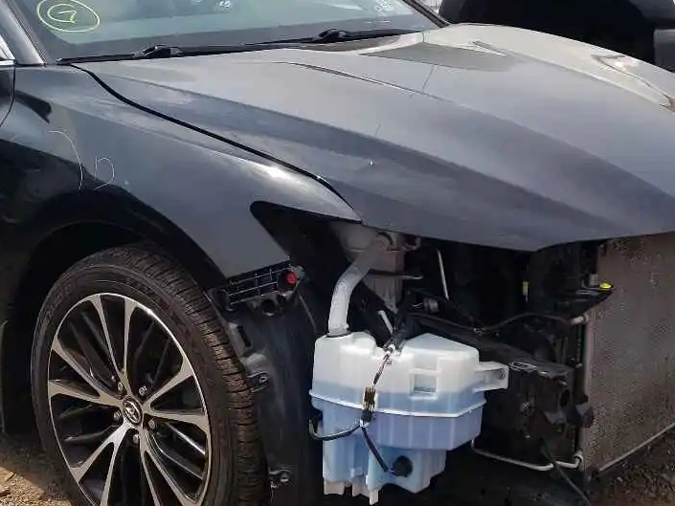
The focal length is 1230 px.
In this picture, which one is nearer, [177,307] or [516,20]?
[177,307]

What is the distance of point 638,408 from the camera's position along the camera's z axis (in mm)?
3006

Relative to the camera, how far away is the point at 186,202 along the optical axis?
2.73m

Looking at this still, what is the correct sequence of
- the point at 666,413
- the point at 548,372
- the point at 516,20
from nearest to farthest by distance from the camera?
the point at 548,372 < the point at 666,413 < the point at 516,20

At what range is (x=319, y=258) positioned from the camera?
8.95 feet

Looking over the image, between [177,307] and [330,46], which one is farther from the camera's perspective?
[330,46]

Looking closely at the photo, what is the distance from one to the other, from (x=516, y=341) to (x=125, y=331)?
0.90 meters

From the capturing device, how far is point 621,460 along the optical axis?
2975mm

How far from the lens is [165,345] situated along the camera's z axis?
2865 millimetres

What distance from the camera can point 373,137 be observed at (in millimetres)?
2743

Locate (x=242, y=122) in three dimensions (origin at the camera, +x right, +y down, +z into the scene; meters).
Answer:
(-0.22, -0.30, 2.83)

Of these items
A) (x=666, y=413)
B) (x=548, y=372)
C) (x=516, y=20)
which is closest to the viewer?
(x=548, y=372)

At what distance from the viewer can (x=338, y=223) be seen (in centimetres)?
274

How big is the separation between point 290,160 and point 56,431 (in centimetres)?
103

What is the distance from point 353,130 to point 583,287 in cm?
60

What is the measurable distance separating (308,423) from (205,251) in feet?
1.44

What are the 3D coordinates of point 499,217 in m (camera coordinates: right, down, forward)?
(0.33, -0.08, 2.60)

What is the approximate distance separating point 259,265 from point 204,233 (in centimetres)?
15

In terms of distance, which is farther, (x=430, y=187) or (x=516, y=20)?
(x=516, y=20)

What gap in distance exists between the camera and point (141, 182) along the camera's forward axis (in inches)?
110

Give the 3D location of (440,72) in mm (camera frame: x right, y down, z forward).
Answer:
(271, -479, 3266)

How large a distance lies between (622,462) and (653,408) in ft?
0.54

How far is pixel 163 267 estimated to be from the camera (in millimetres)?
2829
